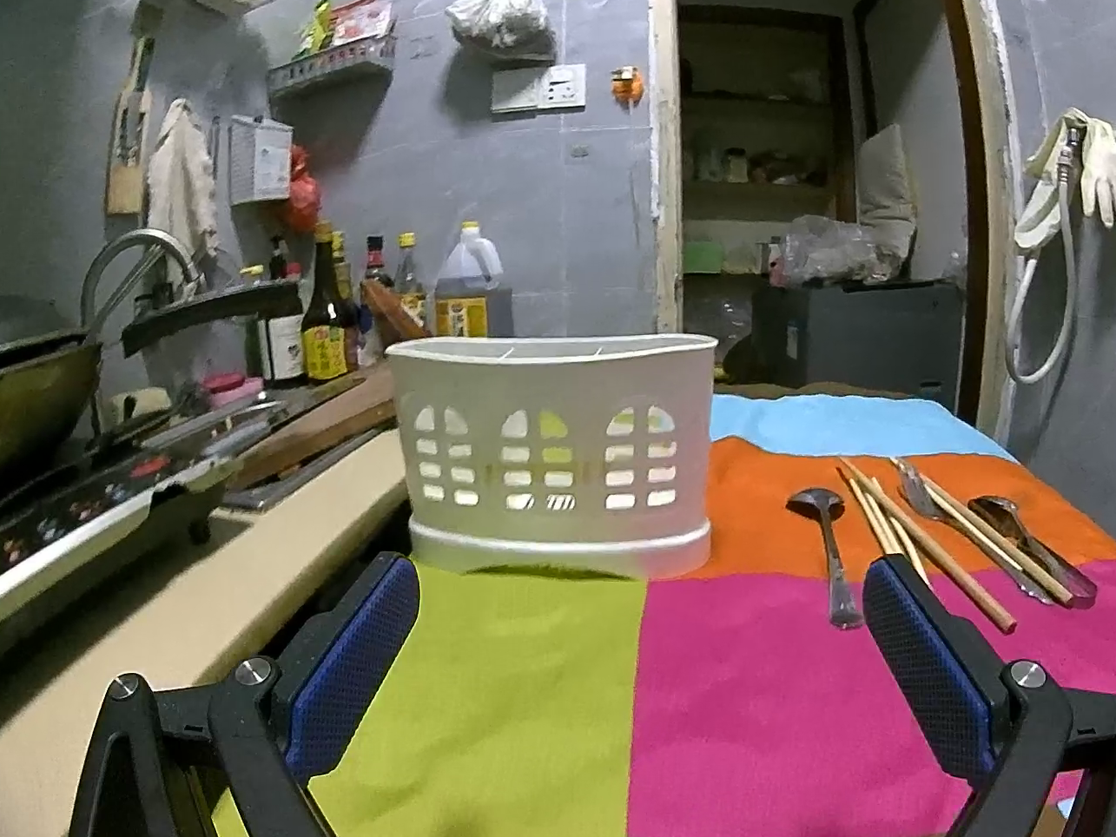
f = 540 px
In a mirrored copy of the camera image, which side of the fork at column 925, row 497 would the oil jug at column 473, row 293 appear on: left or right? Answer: Right.
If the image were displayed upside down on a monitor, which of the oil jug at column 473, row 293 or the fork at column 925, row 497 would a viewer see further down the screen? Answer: The oil jug.
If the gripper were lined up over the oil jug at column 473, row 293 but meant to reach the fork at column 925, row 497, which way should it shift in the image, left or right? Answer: Right.
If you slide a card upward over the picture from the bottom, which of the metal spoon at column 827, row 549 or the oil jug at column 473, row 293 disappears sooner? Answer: The metal spoon.
